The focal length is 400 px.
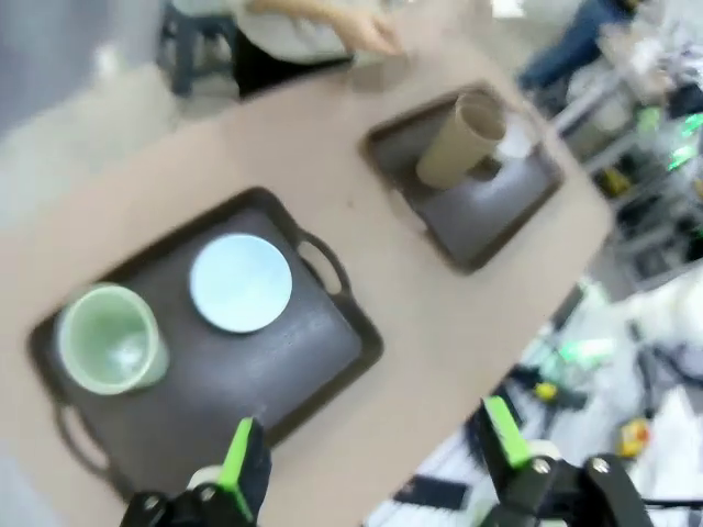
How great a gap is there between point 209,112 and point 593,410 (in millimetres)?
1653

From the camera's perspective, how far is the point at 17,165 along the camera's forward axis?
1159 millimetres

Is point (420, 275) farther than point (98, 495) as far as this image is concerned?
Yes

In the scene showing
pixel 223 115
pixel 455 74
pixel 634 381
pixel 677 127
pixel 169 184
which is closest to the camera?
pixel 169 184

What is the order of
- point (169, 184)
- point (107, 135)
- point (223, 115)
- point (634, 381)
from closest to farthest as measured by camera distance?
point (169, 184) → point (223, 115) → point (634, 381) → point (107, 135)

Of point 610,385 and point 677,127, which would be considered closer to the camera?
point 610,385

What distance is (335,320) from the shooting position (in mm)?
516

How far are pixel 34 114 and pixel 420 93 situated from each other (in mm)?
1612

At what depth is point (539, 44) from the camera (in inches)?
103.80

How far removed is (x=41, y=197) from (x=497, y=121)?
5.037 feet

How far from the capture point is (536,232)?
0.693m

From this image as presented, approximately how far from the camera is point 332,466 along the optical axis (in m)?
0.466

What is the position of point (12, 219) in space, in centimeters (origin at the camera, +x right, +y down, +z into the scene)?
(-129.1, -19.6, 111.6)

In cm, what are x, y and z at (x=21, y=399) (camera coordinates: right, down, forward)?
(-41.3, 16.1, 35.7)

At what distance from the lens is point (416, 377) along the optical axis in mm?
536

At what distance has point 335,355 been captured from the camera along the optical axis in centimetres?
50.3

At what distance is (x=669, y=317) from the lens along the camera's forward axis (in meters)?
0.622

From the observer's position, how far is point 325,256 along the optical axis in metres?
0.516

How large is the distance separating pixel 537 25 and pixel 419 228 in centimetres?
336.0

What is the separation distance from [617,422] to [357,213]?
861 millimetres

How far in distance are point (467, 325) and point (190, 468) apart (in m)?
0.434

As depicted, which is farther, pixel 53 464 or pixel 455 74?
pixel 455 74

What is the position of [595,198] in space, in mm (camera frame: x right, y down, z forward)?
(569, -169, 802)
